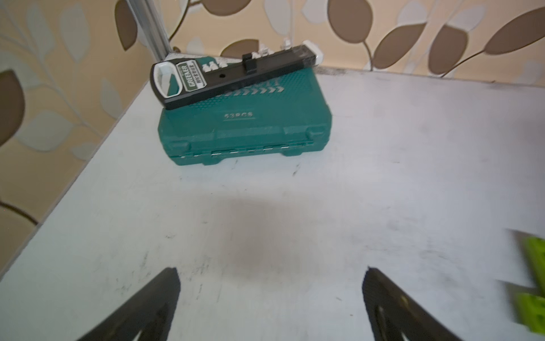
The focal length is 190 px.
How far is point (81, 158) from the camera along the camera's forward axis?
0.320m

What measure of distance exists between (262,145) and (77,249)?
0.262 m

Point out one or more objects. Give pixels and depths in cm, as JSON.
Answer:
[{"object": "teal tool case", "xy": [245, 130], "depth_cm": 26.6}]

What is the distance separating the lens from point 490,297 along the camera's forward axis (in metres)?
0.207

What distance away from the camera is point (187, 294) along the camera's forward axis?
20.5 cm

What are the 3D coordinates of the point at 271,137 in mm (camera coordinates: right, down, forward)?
(1, -43, 270)

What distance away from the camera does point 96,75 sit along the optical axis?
31.4 cm

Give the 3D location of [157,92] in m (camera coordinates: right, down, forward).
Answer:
(-0.160, -0.103, 0.267)

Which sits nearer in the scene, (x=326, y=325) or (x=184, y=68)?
(x=326, y=325)

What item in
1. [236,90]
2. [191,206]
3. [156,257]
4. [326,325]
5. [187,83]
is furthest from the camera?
[236,90]

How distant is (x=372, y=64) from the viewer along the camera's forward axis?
0.436 metres

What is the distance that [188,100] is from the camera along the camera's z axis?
280 mm

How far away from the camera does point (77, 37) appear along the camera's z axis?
279 mm

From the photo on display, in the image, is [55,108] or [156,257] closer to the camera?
[156,257]

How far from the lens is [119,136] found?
0.328 metres

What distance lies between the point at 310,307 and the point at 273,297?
1.56 inches

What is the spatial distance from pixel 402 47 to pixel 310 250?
447 millimetres

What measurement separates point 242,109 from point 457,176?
337 millimetres
